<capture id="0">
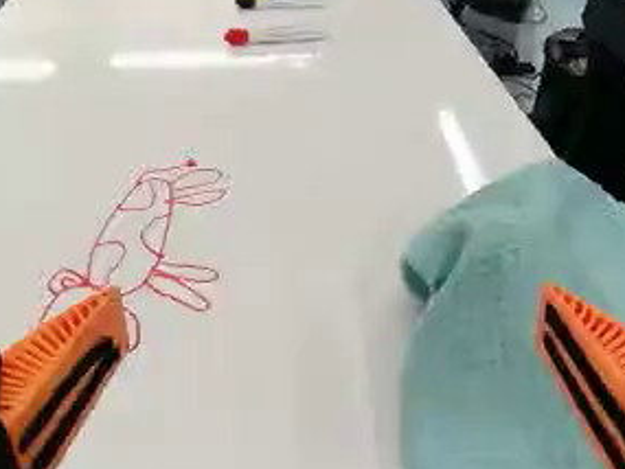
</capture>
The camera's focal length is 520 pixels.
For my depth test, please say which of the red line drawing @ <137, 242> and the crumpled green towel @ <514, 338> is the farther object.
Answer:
red line drawing
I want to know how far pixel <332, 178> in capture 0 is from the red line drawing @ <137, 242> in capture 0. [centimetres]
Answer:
15.8
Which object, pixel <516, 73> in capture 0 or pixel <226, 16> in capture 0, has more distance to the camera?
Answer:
pixel <516, 73> in capture 0
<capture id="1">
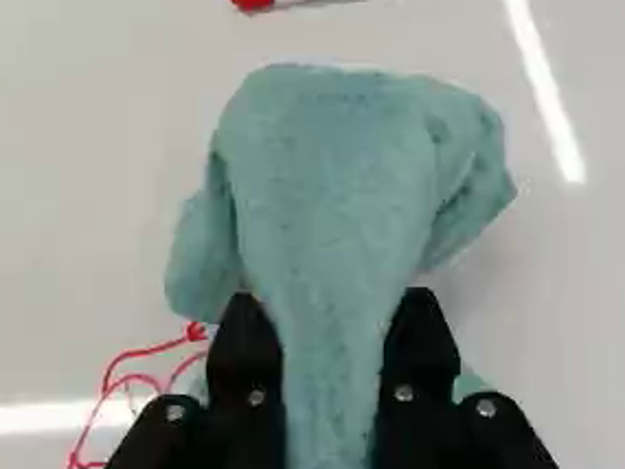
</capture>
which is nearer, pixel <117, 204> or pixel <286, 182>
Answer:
pixel <286, 182>
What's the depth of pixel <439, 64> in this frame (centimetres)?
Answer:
32.0
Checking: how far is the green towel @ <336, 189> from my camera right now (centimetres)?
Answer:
14.4
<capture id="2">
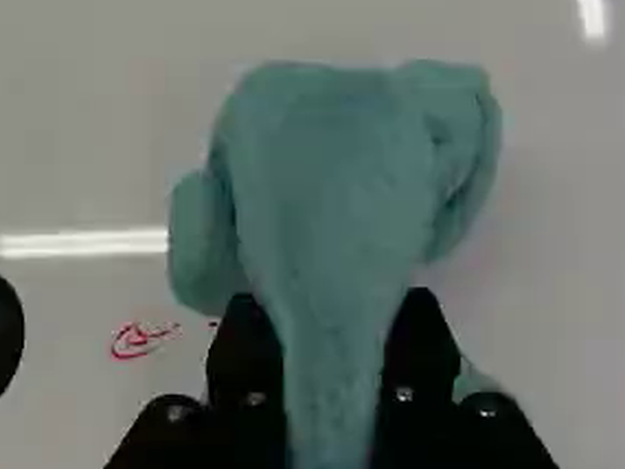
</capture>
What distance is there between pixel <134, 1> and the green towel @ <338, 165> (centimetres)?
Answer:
27.3
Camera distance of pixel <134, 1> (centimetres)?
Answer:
33.4
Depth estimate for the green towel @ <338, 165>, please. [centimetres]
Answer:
13.2
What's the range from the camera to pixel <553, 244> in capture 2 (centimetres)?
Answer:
28.0
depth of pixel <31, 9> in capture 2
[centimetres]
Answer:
33.9
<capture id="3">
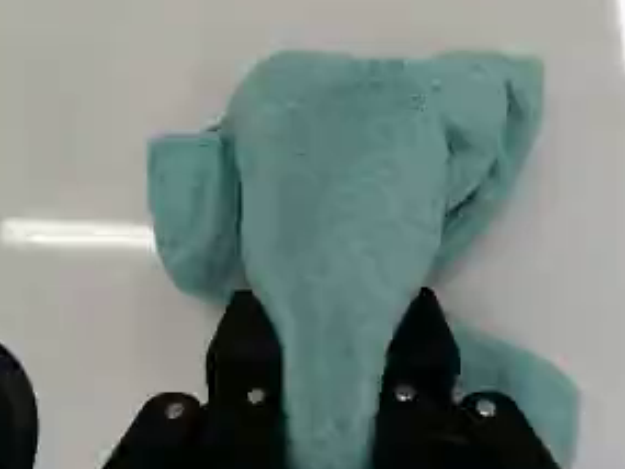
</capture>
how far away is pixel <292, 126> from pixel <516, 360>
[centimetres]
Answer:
10.2
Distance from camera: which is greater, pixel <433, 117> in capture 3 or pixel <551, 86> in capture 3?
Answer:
pixel <551, 86> in capture 3
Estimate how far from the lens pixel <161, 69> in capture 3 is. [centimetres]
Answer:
24.1
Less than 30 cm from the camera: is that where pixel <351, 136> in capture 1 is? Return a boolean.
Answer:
true
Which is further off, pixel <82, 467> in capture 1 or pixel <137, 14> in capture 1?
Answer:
pixel <137, 14> in capture 1
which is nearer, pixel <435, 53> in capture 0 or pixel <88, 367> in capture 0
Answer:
pixel <88, 367> in capture 0
